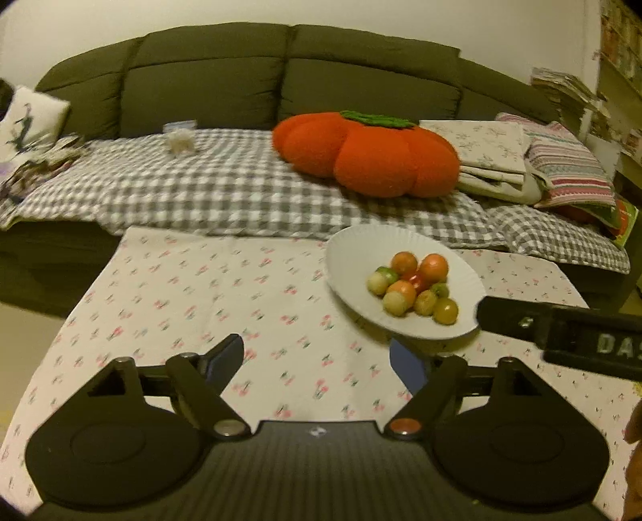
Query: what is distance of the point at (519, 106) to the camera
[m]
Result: I'd estimate 0.803 m.
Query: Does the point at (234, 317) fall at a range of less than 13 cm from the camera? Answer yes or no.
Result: No
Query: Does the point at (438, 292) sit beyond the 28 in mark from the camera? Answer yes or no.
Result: No
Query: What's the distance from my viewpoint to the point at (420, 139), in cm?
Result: The camera is 45.7 cm from the point at (420, 139).
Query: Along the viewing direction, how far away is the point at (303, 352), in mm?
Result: Estimated at 283 mm.
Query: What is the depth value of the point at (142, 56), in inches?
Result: Maybe 28.4 in.
